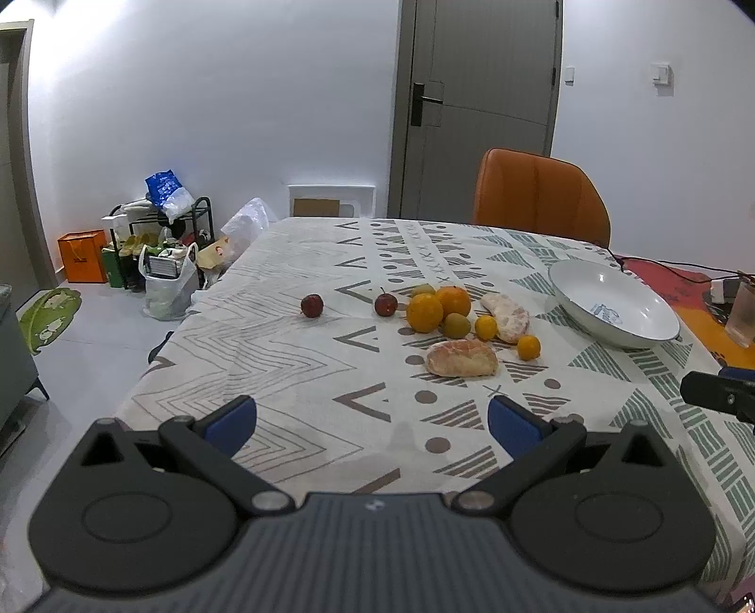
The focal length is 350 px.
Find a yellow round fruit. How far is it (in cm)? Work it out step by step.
Pixel: (425, 309)
Edge pixels: (424, 294), (424, 332)
Size in pixels = 332 - 294 = 38 px
Physical size: about 3.9 cm
Depth = focal length * physical size / size in pixels = 350 * 3.9 / 38 = 35.9 cm
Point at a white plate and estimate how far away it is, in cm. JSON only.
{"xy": [609, 303], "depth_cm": 43.2}
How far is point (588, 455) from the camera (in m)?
0.078
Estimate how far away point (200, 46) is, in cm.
128.2
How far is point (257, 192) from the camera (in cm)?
175.5
